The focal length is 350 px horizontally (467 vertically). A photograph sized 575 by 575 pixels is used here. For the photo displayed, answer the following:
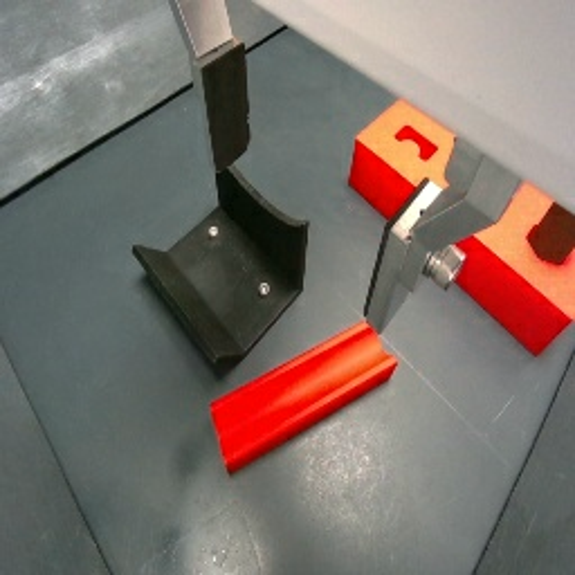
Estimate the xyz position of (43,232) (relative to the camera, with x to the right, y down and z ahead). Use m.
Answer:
(-0.254, -0.044, 0.372)

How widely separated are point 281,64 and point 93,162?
0.285m

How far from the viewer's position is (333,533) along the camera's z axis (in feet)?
0.830

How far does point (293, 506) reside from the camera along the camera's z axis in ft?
0.855

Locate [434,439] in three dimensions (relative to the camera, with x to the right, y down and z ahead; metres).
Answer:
(0.125, 0.093, 0.284)

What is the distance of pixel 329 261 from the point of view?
361 mm

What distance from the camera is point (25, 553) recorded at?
0.705 feet

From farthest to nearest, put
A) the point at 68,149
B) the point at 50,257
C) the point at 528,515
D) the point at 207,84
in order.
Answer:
the point at 68,149 → the point at 50,257 → the point at 528,515 → the point at 207,84

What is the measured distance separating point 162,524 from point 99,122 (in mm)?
358

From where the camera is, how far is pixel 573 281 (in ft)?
0.962

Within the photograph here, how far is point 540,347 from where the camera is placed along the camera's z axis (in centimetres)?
30.9

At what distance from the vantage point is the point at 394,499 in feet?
0.865

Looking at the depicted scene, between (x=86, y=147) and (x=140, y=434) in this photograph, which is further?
(x=86, y=147)

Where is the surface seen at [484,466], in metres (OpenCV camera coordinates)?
(0.161, 0.106, 0.275)

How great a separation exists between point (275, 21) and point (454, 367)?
471 millimetres

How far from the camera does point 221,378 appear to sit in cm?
30.4

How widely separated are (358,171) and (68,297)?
0.314 metres

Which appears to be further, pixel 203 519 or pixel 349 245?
pixel 349 245

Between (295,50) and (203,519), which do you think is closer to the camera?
(203,519)

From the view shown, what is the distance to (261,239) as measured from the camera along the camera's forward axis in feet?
1.130

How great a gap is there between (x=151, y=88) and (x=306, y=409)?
0.377 m

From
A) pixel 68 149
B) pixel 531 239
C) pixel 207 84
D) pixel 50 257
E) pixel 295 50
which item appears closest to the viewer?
pixel 207 84

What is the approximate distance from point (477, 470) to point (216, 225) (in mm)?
289
